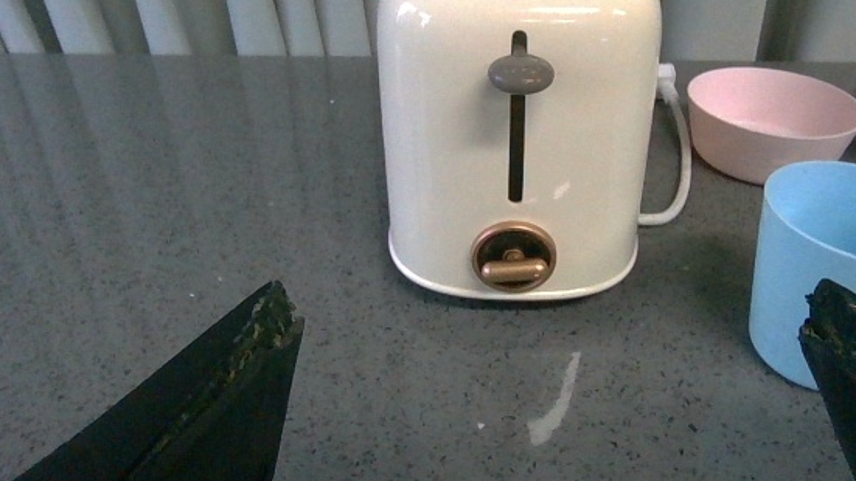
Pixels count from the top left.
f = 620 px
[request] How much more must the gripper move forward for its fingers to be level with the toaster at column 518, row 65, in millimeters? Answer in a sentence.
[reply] The toaster at column 518, row 65 lies ahead of the gripper tips, along the gripper axis, by 134mm.
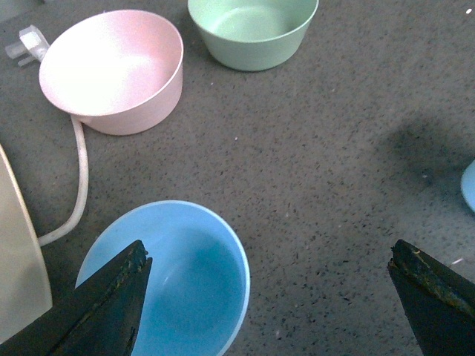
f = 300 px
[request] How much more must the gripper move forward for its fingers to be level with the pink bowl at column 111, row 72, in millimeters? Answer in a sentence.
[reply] The pink bowl at column 111, row 72 lies ahead of the gripper tips, along the gripper axis, by 224mm.
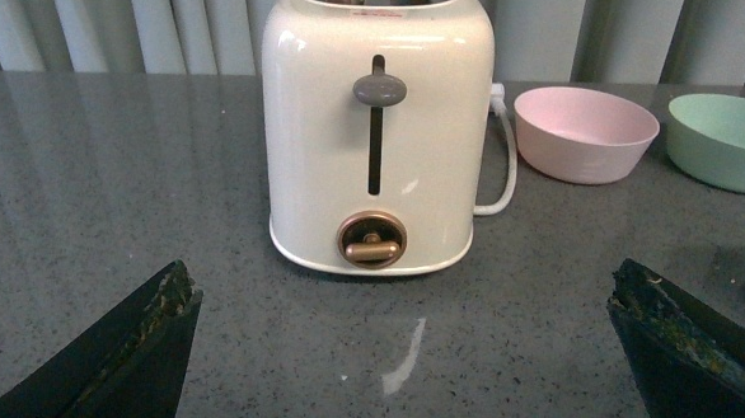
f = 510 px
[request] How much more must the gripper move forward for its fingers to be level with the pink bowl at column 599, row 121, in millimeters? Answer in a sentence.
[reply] The pink bowl at column 599, row 121 lies ahead of the gripper tips, along the gripper axis, by 347mm.
